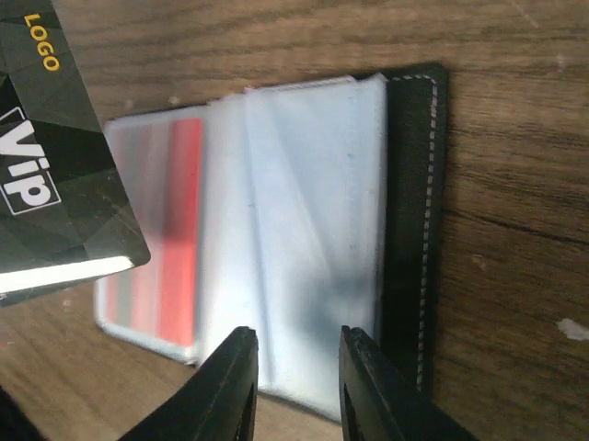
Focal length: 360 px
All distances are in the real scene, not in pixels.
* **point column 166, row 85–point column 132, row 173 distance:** 0.042 meters
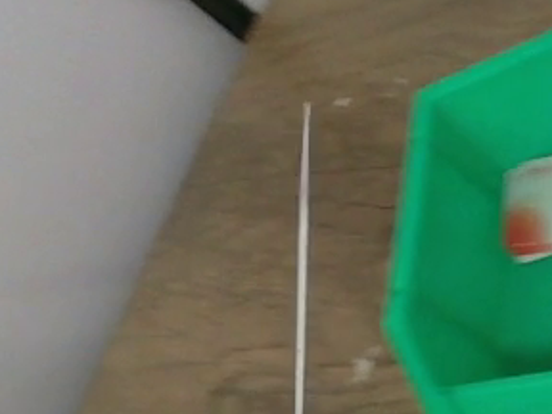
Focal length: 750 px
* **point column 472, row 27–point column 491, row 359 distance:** 0.266 meters
